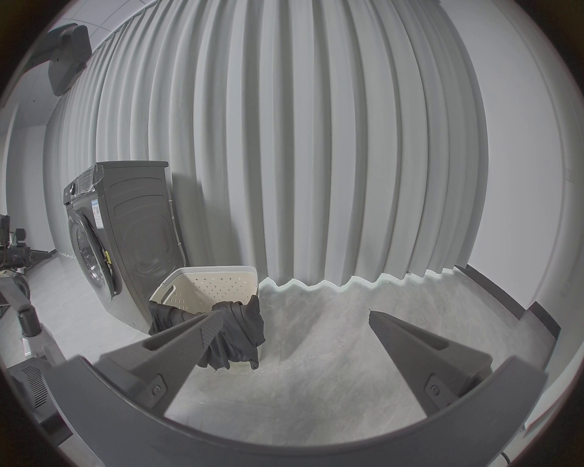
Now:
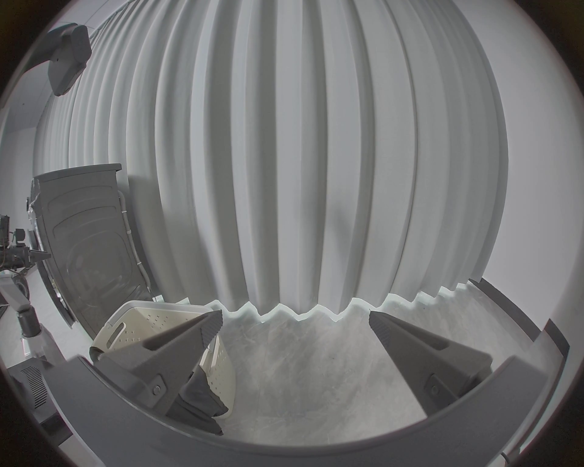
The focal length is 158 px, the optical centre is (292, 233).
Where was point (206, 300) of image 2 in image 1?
hidden
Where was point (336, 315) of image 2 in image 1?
[339, 287]
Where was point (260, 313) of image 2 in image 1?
[278, 284]
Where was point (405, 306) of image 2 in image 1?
[396, 283]
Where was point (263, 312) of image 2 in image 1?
[280, 284]
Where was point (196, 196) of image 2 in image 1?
[232, 191]
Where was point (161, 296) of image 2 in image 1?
hidden
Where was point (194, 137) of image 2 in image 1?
[231, 145]
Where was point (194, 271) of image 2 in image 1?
[224, 252]
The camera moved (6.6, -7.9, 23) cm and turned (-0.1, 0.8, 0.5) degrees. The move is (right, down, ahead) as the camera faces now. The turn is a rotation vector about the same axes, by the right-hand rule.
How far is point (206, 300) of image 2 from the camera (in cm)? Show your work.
In image 1: hidden, so can't triangulate
Estimated depth ≈ 81.6 cm
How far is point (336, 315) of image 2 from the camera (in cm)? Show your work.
In image 1: (339, 287)
Lens distortion: too large to triangulate
Estimated depth ≈ 77.7 cm
